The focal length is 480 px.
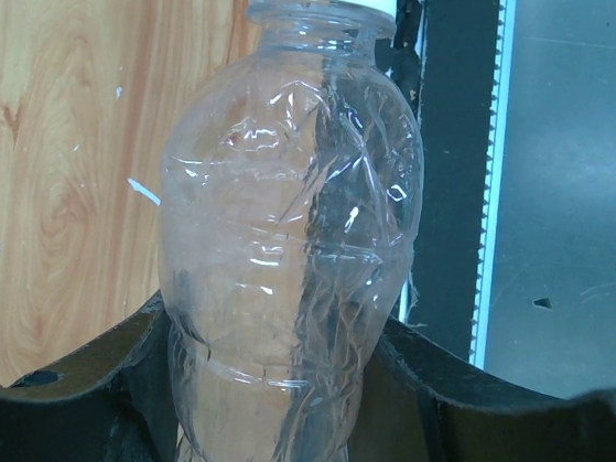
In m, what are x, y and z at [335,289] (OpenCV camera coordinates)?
(0.005, 0.011, 0.087)

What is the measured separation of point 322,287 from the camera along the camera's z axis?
0.284 feet

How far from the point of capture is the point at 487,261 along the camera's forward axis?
1.157 ft

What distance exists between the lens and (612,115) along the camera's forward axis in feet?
1.215

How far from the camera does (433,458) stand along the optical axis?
0.062 m

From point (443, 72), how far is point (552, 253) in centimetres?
15.4

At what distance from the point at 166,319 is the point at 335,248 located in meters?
0.042

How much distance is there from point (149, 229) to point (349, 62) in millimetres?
248

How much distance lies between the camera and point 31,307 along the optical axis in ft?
0.972

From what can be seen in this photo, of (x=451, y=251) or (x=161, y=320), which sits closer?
(x=161, y=320)

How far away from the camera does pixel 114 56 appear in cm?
30.5

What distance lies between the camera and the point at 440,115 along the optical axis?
0.345m

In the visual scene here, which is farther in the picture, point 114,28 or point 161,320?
point 114,28

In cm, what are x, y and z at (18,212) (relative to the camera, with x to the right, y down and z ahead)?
(-18.8, -1.2, 29.4)

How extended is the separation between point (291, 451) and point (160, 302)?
0.147ft

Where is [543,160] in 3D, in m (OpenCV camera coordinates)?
(0.172, -0.052, 0.361)

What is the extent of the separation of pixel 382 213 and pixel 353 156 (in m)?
0.012

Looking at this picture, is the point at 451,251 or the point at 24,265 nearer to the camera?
the point at 24,265

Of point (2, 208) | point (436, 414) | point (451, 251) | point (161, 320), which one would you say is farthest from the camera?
point (451, 251)

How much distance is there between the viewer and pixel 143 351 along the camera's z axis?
84 millimetres

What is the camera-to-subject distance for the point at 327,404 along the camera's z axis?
9.1cm

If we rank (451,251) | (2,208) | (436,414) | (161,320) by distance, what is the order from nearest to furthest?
(436,414)
(161,320)
(2,208)
(451,251)

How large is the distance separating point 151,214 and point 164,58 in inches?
4.12
